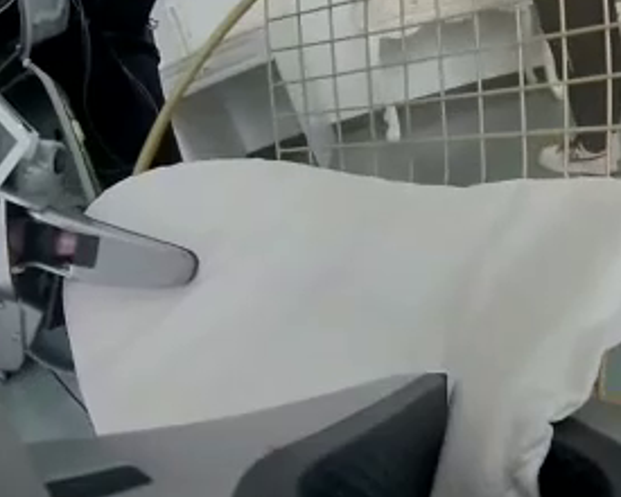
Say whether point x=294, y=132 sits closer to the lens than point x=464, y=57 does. no
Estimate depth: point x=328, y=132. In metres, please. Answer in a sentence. The camera sees point x=328, y=132 at a depth of 2.03 m.
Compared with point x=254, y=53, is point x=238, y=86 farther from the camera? yes
